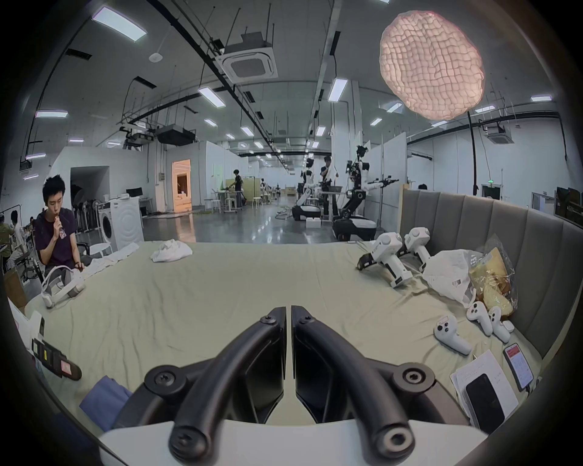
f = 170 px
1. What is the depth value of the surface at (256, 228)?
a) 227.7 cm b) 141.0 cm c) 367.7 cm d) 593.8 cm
c)
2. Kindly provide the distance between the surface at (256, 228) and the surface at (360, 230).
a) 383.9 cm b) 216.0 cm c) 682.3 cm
b)
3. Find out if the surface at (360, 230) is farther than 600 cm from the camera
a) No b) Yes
a)
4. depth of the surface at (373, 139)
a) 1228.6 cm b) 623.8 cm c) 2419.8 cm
b)
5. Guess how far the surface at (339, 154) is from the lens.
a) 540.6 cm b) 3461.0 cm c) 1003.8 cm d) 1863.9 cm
a)
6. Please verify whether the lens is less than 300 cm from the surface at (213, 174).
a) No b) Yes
a)
